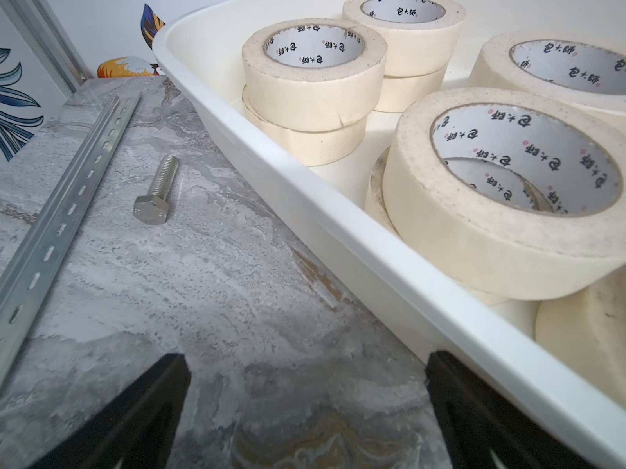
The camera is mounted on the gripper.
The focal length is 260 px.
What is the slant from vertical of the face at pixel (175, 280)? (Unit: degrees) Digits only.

90

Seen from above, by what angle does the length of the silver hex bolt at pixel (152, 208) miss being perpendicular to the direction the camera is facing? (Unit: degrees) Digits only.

90

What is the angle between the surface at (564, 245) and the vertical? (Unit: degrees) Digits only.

86

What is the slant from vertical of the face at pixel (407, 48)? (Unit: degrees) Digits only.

5

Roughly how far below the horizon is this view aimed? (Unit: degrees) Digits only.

54

